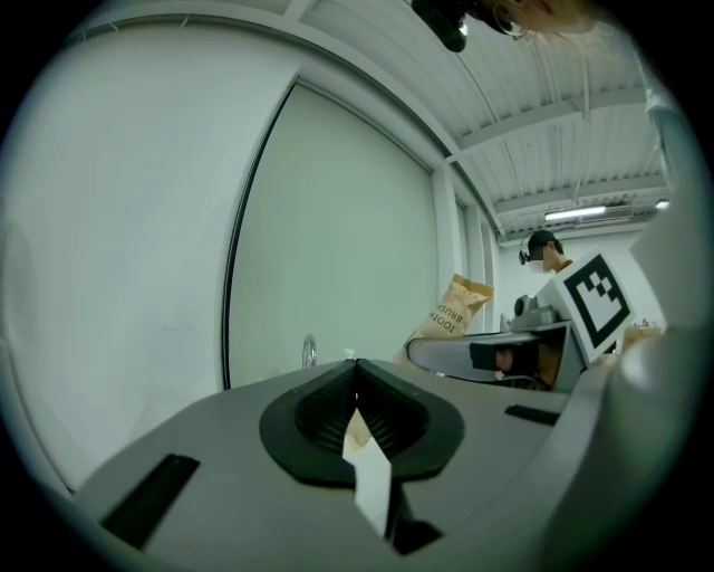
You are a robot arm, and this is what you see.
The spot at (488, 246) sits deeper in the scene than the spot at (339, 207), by 153 cm.
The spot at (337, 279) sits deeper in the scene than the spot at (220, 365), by 32 cm.
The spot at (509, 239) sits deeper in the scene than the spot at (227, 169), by 255 cm.
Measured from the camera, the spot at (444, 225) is 136 cm away.
